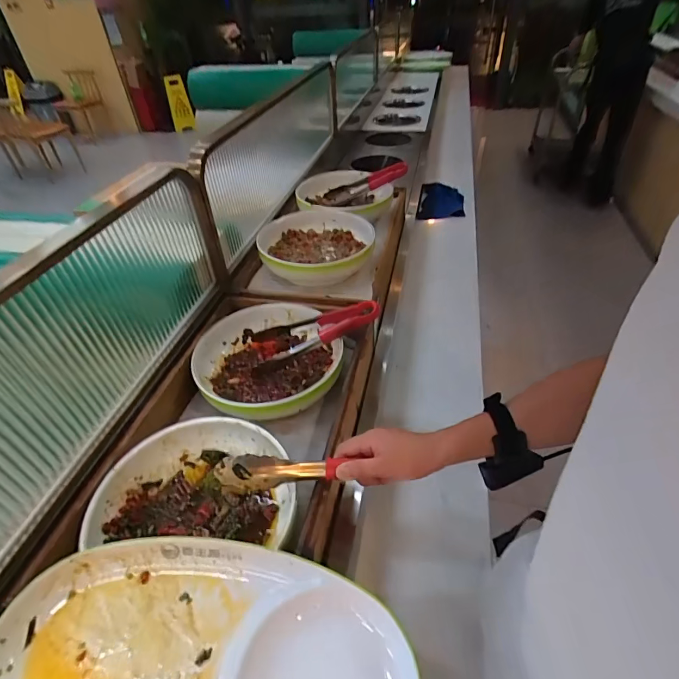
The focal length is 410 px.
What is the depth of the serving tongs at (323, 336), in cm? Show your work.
Edges: (255, 367), (379, 306)
True size ≈ 24.4 cm
Size in the image = sqrt((379 - 255)^2 + (367 - 306)^2) = 138 px
Depth = focal length * true size / size in the image = 410 * 24.4 / 138 = 72.5 cm
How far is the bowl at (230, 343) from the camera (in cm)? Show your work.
Edges: (190, 359), (342, 359)
True size ≈ 25.9 cm
Size in the image = 342 - 190 = 152 px
Depth = focal length * true size / size in the image = 410 * 25.9 / 152 = 69.9 cm
